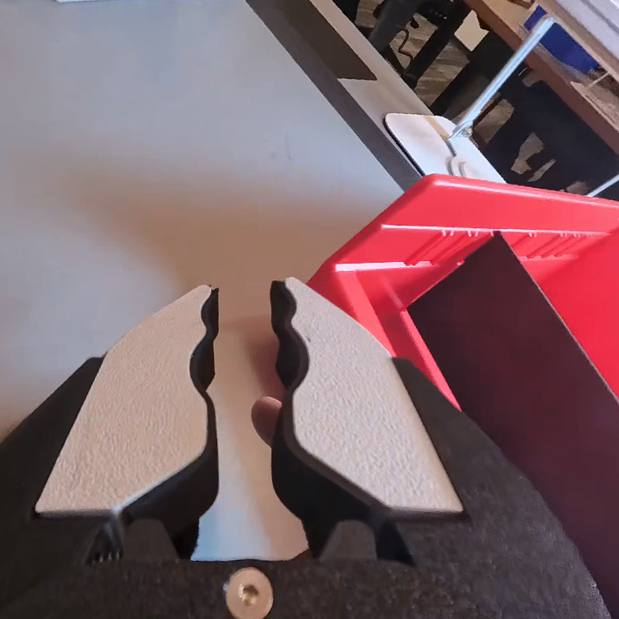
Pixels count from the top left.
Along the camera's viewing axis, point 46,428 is 69 millimetres out.
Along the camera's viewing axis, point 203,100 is 291 millimetres out.
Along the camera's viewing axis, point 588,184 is 1483 millimetres out.
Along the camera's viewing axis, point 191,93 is 286 millimetres out.
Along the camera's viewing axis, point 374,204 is 347 millimetres out.
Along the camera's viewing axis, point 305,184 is 308 millimetres out.
